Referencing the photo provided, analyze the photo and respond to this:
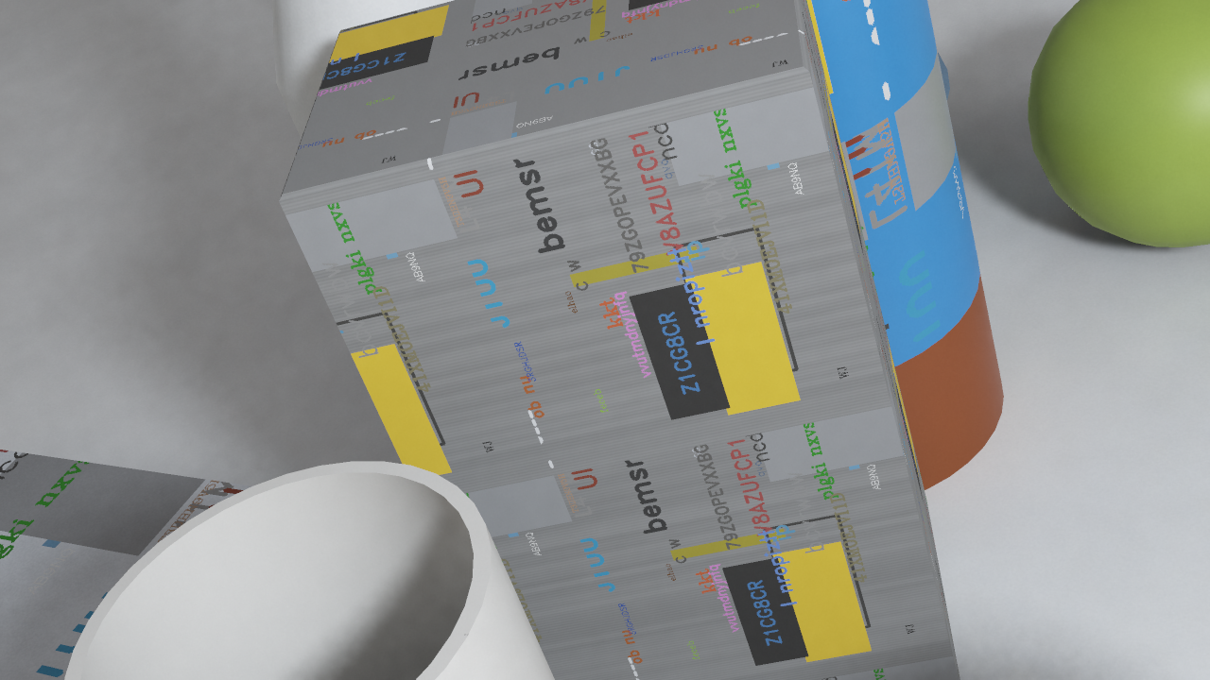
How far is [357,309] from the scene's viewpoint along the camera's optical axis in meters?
0.306

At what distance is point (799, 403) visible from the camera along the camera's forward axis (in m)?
0.316

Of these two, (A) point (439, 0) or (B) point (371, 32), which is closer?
(B) point (371, 32)

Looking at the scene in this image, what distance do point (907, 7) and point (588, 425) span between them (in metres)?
0.119

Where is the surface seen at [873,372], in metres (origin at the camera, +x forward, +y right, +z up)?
(0.311, 0.050, -0.006)

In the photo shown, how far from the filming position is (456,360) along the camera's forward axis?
31.2 cm

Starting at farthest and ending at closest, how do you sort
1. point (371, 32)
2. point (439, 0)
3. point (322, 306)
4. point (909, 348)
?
1. point (322, 306)
2. point (909, 348)
3. point (439, 0)
4. point (371, 32)

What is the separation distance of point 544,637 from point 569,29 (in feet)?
0.417

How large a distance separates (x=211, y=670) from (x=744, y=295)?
0.395 ft

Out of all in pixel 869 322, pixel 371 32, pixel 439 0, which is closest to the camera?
pixel 869 322

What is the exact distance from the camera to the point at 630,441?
1.058ft

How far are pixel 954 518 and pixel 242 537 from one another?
0.598ft

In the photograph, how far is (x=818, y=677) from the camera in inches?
14.13

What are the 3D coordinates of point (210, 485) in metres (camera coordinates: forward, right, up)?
(0.493, -0.115, -0.043)

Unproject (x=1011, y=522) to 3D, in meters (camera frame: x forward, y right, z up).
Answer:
(0.403, 0.097, -0.044)

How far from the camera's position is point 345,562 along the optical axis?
0.316 meters

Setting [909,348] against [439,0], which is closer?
[439,0]

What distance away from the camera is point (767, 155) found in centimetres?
28.5

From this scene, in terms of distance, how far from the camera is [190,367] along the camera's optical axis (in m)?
0.571

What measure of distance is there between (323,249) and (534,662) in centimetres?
8.1

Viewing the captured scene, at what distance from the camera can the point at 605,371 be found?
313mm

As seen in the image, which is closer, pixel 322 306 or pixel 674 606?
pixel 674 606

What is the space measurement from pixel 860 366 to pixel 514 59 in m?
0.085
